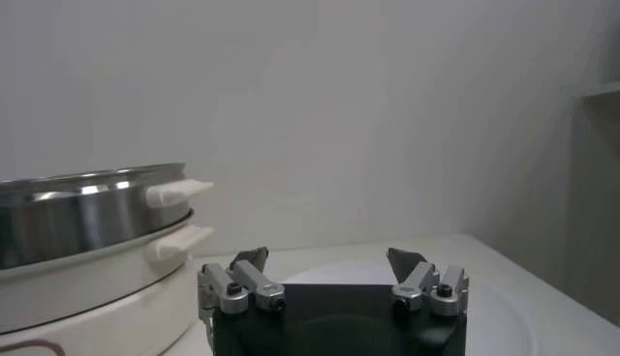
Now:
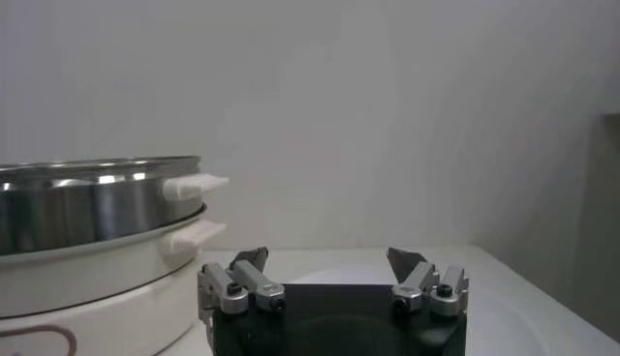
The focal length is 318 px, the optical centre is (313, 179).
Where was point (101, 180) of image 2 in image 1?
[83, 191]
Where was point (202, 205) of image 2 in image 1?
[190, 210]
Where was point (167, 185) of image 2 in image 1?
[149, 192]
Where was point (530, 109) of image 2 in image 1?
[511, 98]
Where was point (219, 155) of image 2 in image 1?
[207, 160]
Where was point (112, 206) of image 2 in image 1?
[96, 216]
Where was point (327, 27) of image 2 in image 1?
[307, 27]
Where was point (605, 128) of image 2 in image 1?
[585, 111]
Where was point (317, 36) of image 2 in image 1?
[297, 37]
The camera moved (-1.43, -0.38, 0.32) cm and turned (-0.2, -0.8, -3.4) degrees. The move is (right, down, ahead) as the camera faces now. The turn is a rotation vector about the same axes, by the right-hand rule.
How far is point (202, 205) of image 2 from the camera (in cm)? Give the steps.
Match in image 1: (190, 210)
Lens distortion: small
Without the rotation = (190, 210) rotated by (0.2, 0.8, 3.4) degrees = (194, 202)
Shift in x = 194 − 202 = -8 px, too small to triangulate
Depth ≈ 44.1 cm
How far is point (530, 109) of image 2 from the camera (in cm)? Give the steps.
Match in image 1: (511, 98)
Lens distortion: small
Without the rotation = (511, 98) rotated by (0.2, 0.8, 3.4) degrees = (522, 108)
Shift in x = 522 − 530 = -8 px, too small to triangulate
Depth ≈ 63.8 cm
